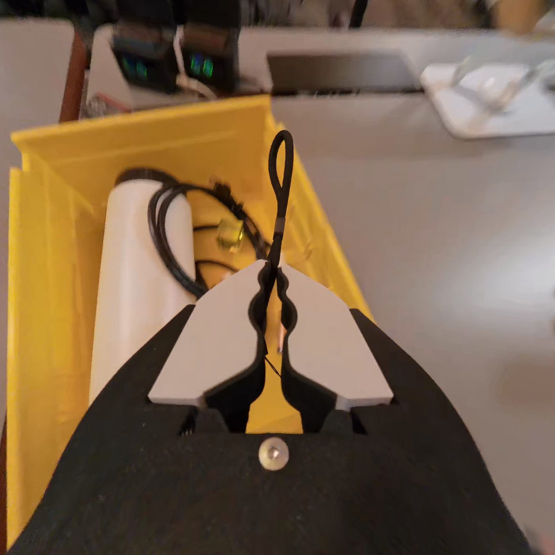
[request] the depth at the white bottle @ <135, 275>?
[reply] 19.0cm
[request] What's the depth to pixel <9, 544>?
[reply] 11.1cm
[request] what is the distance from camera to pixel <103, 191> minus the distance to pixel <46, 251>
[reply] 6.9cm
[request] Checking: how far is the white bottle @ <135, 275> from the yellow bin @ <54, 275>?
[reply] 6.0cm
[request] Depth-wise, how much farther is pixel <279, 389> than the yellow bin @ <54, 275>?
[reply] 4.9cm
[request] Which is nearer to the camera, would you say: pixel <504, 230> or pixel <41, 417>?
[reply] pixel <41, 417>
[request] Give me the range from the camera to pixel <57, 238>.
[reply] 20.5cm
